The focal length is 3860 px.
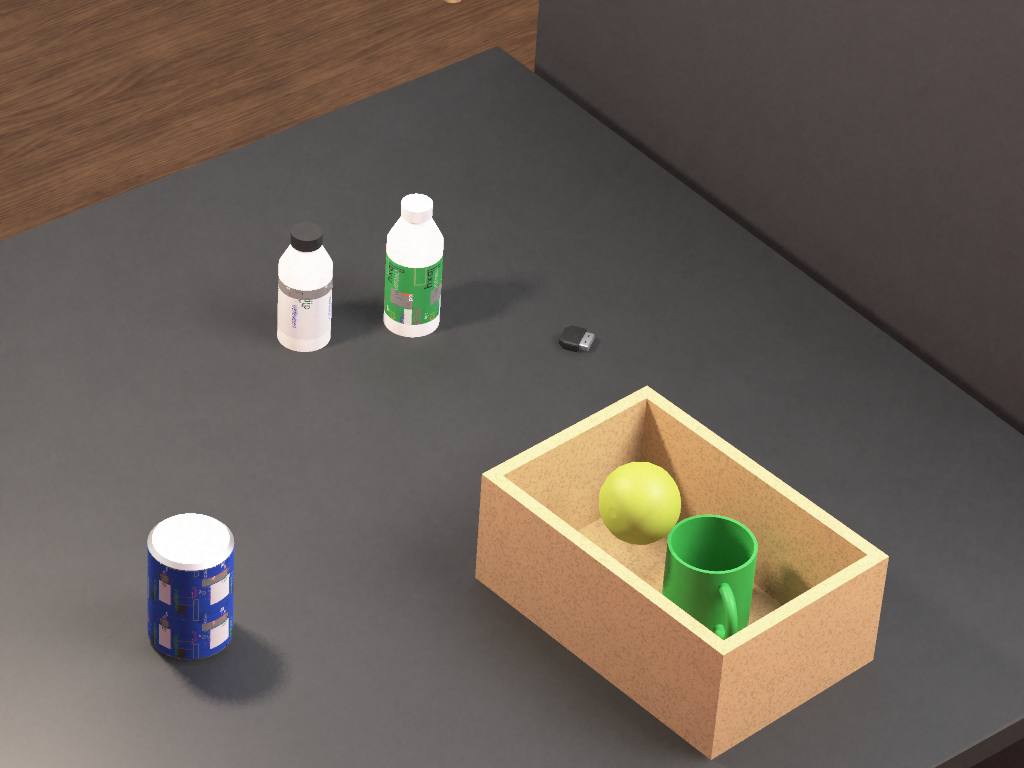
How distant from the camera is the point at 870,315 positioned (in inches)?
152.24

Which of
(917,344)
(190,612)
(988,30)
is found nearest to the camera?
(190,612)

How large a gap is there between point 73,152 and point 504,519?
1.836 meters

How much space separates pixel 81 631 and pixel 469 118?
879mm

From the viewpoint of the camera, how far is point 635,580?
10.699ft

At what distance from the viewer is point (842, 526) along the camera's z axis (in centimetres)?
333.2

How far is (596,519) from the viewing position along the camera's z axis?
350.0cm

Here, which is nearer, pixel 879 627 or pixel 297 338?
pixel 879 627

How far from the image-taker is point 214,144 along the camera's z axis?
5088 millimetres

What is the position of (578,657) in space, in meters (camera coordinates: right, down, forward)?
(0.058, 0.238, 3.360)

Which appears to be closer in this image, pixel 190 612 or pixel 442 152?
pixel 190 612

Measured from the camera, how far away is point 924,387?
3.687 metres

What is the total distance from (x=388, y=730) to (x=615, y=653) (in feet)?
0.680

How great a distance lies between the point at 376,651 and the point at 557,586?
0.550 feet

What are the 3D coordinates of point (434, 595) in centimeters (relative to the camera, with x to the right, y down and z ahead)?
(-6.9, 18.7, 341.3)

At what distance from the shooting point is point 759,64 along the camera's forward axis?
3.864m

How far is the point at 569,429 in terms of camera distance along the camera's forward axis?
341.6cm
